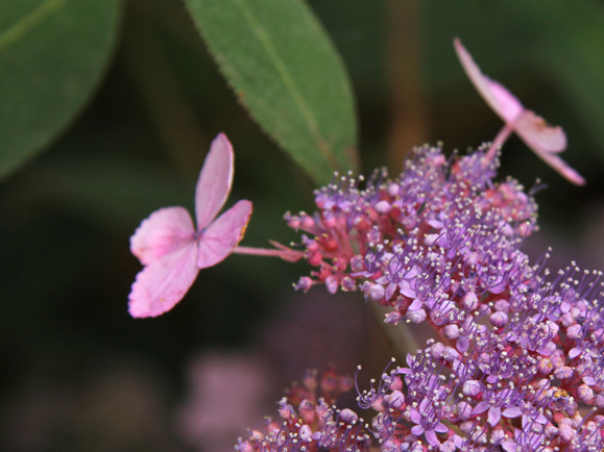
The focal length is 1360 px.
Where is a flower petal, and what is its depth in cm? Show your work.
Position in the image: (214, 181)
Edges: (200, 230), (225, 134)
Apparent span = √((225 − 200)² + (230 − 134)²) = 99 px
Physical span ≈ 1.7 cm
Distance = focal length × physical span ÷ apparent span = 1360 × 1.7 ÷ 99 = 23.4 cm
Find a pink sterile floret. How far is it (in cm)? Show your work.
Position in the image: (187, 242)
Edges: (137, 317), (233, 148)
Apparent span = √((233 − 137)² + (317 − 148)²) = 194 px
Physical span ≈ 3.3 cm
Distance = focal length × physical span ÷ apparent span = 1360 × 3.3 ÷ 194 = 23.1 cm
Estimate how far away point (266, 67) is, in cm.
25.3
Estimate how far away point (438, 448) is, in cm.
20.7
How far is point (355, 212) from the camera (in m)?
0.228
